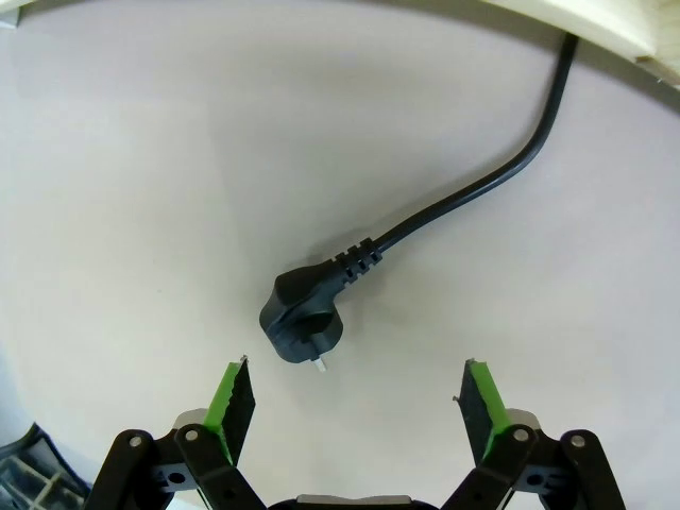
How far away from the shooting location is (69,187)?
0.654 feet

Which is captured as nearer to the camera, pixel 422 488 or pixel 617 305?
pixel 617 305

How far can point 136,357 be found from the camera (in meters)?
0.24

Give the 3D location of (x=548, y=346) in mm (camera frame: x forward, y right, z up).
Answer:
(195, 119, -48)

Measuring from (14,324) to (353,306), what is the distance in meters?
0.31

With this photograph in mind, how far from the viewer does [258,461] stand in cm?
25.6

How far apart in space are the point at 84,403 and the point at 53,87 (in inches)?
10.04

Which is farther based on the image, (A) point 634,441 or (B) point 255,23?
(A) point 634,441

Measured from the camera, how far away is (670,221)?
6.29 inches

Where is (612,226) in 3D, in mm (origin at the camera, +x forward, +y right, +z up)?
(167, 144, 19)

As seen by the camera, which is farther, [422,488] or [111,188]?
[422,488]

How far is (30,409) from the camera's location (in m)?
0.30

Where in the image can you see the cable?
[468, 197]

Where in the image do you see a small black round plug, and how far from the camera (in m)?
(302, 317), 0.175 m

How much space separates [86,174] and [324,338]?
0.569ft

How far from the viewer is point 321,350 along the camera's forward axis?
0.584 ft

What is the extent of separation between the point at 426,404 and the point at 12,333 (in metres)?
0.36

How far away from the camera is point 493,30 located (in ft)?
0.47

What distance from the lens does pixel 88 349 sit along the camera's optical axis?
243mm
